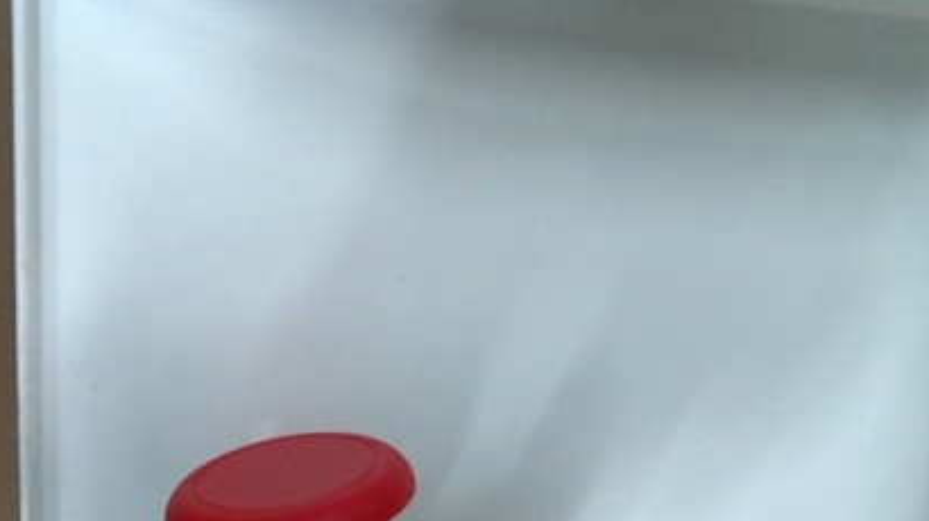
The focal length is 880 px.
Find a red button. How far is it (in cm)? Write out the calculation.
Pixel: (288, 508)
Opposite edges: (168, 507), (404, 507)
Span in the image = 404 - 168 = 236 px
Actual span ≈ 3.8 cm
Distance from the camera = focal length × actual span / span in the image = 880 × 3.8 / 236 = 14.2 cm
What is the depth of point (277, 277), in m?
0.16
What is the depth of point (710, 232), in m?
0.17
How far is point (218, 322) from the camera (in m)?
0.16
